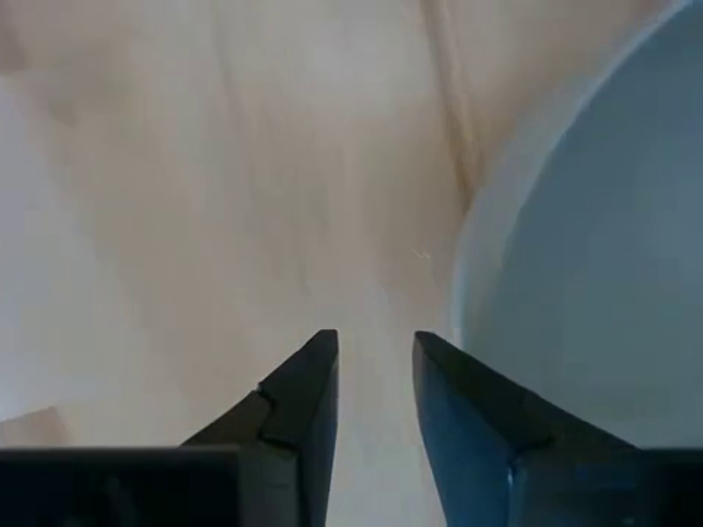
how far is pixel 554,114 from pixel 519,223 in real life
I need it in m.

Around 0.032 metres.

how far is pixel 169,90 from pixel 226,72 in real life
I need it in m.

Around 0.016 metres.

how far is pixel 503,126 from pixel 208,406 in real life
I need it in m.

Around 0.123 metres.

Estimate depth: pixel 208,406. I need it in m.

Around 0.149 metres.

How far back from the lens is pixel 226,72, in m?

It's roughly 0.125 metres from the lens.

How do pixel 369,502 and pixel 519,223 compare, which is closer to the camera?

Pixel 519,223, by the look of it.

